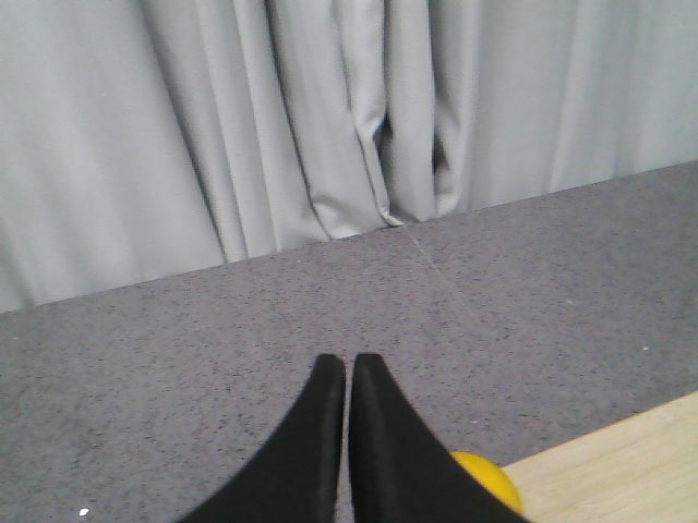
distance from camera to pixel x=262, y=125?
513 mm
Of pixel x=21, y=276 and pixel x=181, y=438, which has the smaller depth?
Pixel x=181, y=438
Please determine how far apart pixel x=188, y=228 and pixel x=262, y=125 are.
139 mm
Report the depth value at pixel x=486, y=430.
387 mm
